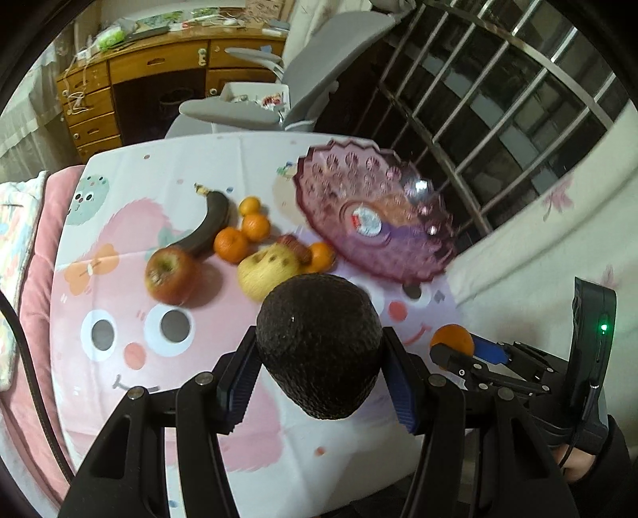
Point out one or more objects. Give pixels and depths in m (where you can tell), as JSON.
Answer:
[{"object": "blackened curved banana", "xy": [207, 227], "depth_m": 0.293}, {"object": "wooden drawer chest", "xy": [104, 96]}]

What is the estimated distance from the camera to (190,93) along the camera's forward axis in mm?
1097

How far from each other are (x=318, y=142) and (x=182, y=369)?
476 millimetres

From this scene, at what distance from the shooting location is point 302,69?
1.925 feet

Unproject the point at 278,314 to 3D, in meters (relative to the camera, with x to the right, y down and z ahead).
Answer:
(-0.015, 0.017, 0.091)

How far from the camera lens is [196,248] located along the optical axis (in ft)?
0.921

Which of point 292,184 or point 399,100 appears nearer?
point 292,184

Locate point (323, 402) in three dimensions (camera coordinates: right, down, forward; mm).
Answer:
(2, 52, 87)

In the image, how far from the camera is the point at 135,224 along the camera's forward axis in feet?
0.945

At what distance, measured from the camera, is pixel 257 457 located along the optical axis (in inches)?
8.63

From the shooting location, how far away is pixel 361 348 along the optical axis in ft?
0.281

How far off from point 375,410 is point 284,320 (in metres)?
0.268

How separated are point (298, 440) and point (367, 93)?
3.328 feet

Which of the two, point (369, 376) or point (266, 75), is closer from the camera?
point (369, 376)

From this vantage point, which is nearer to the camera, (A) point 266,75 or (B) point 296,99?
(B) point 296,99

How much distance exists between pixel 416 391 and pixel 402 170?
439 millimetres

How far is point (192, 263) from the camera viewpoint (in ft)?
0.802

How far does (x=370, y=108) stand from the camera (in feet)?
2.413
